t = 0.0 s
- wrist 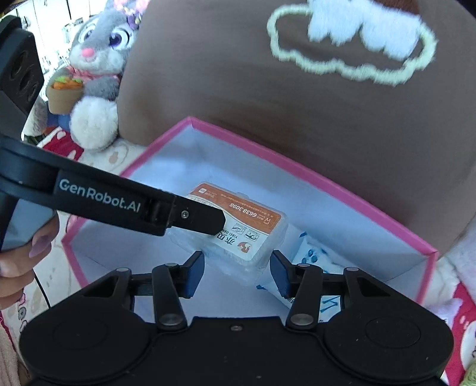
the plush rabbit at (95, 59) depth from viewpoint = 328 mm
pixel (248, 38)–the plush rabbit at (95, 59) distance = 375 mm
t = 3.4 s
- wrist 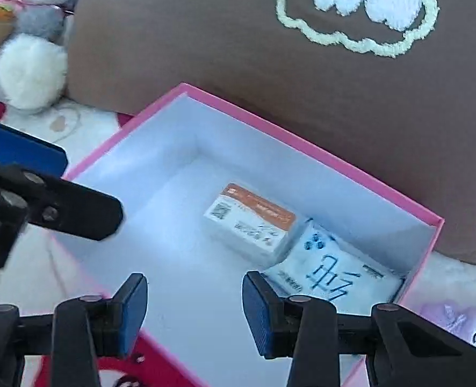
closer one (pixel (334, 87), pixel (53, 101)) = pixel (334, 87)
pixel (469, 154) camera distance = 289 mm
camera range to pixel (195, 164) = 475 mm
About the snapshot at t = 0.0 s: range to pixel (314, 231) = 229 mm
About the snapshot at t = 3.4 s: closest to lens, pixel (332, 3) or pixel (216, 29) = pixel (332, 3)
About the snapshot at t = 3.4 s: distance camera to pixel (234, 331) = 350 mm
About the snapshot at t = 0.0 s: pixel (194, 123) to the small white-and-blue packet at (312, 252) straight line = 198 mm
